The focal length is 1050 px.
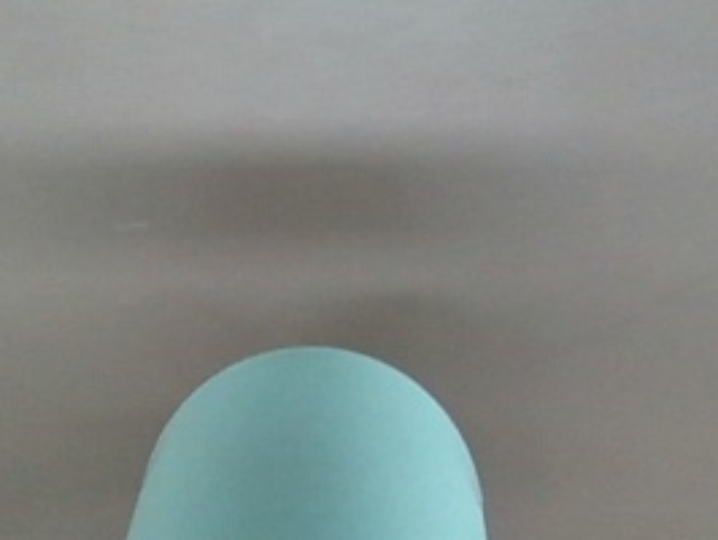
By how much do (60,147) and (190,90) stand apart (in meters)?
0.04

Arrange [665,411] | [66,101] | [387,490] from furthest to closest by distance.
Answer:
[665,411] → [66,101] → [387,490]

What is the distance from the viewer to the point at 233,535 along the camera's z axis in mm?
147

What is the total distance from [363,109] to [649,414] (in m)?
0.14

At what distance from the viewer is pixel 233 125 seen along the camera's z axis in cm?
33.4

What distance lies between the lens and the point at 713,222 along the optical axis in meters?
0.34

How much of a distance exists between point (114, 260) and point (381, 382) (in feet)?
0.56

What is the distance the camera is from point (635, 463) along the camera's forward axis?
0.36 m

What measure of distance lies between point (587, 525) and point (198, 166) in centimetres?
18.2

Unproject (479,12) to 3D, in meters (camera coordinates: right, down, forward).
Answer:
(0.038, -0.080, 0.330)

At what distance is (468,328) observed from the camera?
0.35 m

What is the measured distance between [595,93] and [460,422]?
0.386 feet

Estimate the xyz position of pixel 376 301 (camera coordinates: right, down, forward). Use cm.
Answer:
(0.6, 1.1, 34.6)

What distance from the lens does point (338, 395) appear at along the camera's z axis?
0.19 meters

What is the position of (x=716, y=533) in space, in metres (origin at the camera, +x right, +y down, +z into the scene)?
(0.127, 0.094, 0.365)

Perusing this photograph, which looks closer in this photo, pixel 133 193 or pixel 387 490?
pixel 387 490

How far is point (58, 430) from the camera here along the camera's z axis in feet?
1.15

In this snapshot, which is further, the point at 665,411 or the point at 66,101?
the point at 665,411

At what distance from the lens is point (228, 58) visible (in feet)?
1.08

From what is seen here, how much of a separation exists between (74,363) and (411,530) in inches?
8.58

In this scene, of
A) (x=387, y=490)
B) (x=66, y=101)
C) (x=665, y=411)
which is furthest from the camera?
(x=665, y=411)

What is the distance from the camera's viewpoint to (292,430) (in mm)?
174
